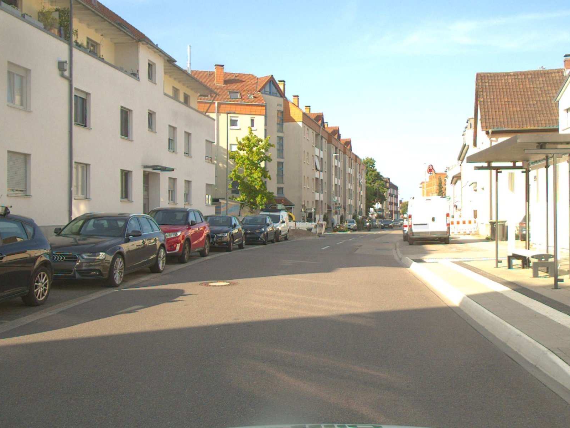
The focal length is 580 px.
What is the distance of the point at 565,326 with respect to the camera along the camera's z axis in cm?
676

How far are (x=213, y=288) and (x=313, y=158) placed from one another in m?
62.1

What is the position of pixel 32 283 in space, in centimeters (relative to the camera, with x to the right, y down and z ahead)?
(-399, 105, 927)

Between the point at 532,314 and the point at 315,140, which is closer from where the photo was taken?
the point at 532,314

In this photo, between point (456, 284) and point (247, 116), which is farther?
point (247, 116)

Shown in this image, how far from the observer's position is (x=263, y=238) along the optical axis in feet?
95.1

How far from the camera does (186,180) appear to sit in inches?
1344

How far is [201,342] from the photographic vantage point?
22.3ft

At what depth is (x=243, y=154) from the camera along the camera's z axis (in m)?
57.8

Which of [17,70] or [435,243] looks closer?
[17,70]

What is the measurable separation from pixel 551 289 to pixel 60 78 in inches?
729

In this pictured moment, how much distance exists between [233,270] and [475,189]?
33833 mm

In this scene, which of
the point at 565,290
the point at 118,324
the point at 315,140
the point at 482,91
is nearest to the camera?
the point at 118,324

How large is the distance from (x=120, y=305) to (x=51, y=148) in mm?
13263

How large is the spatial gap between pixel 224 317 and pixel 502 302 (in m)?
4.22

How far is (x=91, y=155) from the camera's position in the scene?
23.7 m

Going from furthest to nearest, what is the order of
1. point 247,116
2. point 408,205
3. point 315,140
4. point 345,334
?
1. point 315,140
2. point 247,116
3. point 408,205
4. point 345,334

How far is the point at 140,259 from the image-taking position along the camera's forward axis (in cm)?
1325

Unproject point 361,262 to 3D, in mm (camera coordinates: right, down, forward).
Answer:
(2398, 1457, 18086)

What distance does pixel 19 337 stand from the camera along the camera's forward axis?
7.40 m

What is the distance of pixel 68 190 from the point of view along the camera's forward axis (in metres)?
22.1

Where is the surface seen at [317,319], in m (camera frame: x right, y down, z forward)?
(0.47, 1.44, 8.26)

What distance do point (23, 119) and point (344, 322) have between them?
15.7 m
